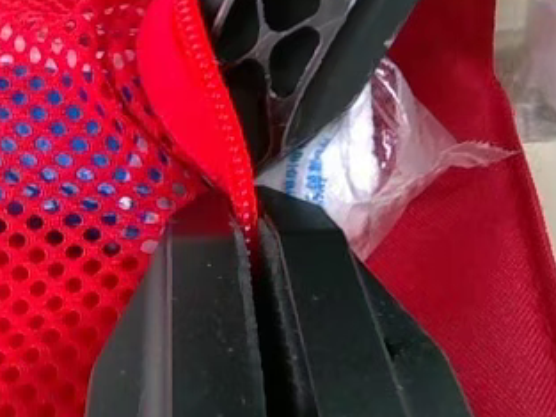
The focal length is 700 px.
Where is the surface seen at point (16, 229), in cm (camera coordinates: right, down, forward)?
(-4.1, 0.4, 10.6)

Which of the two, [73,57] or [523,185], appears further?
[523,185]

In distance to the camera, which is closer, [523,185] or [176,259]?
[176,259]

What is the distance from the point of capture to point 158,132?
109 mm

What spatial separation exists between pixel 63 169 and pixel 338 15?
0.160 feet

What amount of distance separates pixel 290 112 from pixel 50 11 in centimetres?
5.3

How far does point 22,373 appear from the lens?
0.099 m

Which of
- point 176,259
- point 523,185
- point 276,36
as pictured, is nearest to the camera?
point 176,259

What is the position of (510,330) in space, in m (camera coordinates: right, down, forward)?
(0.041, 0.022, 0.135)

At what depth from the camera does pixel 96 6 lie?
12.1 cm

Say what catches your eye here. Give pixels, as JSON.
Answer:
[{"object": "clear packet", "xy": [393, 135]}]

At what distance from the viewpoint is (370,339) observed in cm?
6.6

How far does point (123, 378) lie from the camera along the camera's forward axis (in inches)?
2.49

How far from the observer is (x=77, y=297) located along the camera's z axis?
0.333ft

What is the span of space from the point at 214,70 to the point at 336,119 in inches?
0.98

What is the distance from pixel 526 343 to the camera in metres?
0.133

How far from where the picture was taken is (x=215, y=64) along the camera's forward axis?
91mm

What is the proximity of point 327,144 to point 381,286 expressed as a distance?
40mm
